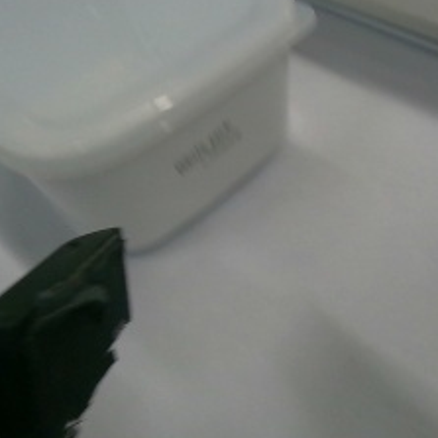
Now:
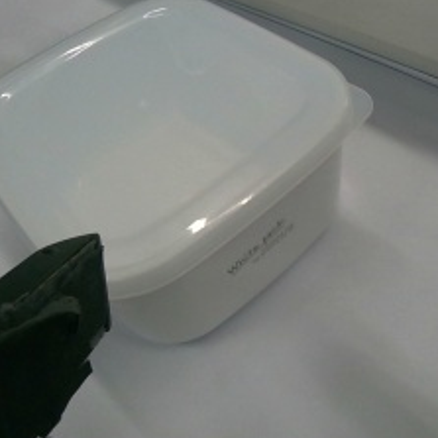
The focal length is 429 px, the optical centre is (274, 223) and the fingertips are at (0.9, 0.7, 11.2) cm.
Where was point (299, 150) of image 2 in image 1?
[242, 48]
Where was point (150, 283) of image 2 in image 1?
[91, 163]
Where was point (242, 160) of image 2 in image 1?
[187, 59]
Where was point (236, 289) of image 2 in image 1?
[187, 192]
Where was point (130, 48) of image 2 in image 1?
out of view
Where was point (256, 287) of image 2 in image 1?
[205, 198]
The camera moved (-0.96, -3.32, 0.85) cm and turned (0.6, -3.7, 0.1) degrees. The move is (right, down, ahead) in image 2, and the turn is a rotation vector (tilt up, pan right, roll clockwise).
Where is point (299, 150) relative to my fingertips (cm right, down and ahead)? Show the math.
Match in image 1: (242, 48)
Lens distortion: small
Corrected for the turn = (242, 48) rotated by (-0.6, 3.7, -0.1) degrees = (270, 54)
Parallax in y = 54 - 150 = -96 px
Pixels from centre = 54 - 223 = -169 px
Depth = (focal length · move down - pixels from centre · move ahead) / parallax = (429 · (-3.32) - (-169) · 0.85) / (-96) = (-1424.28 - (-143.65)) / (-96) = -1280.63 / (-96) = 13.3 cm
Right of the camera = (x - centre x) · depth / focal length = (299 - 274) · 13.3 / 429 = 0.8 cm
Down from the camera = (y - centre y) · depth / focal length = (150 - 223) · 13.3 / 429 = -2.3 cm
Offset = (right, down, depth) - fingertips = (0.8, -2.3, 13.3) - (0.9, 0.7, 11.2) = (-0.1, -3.0, 2.1) cm
Would closing now pinch that exact spot? no
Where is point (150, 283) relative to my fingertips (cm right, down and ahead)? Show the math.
Match in image 1: (91, 163)
Lens distortion: small
Corrected for the turn = (91, 163) rotated by (-0.6, 3.7, -0.1) degrees = (123, 169)
Parallax in y = 169 - 283 = -114 px
Pixels from centre = 169 - 223 = -54 px
Depth = (focal length · move down - pixels from centre · move ahead) / parallax = (429 · (-3.32) - (-54) · 0.85) / (-114) = (-1424.28 - (-45.9)) / (-114) = -1378.38 / (-114) = 12.1 cm
Right of the camera = (x - centre x) · depth / focal length = (150 - 274) · 12.1 / 429 = -3.5 cm
Down from the camera = (y - centre y) · depth / focal length = (283 - 223) · 12.1 / 429 = 1.7 cm
Offset = (right, down, depth) - fingertips = (-3.5, 1.7, 12.1) - (0.9, 0.7, 11.2) = (-4.4, 1.0, 0.9) cm
Would closing now pinch that exact spot? maybe
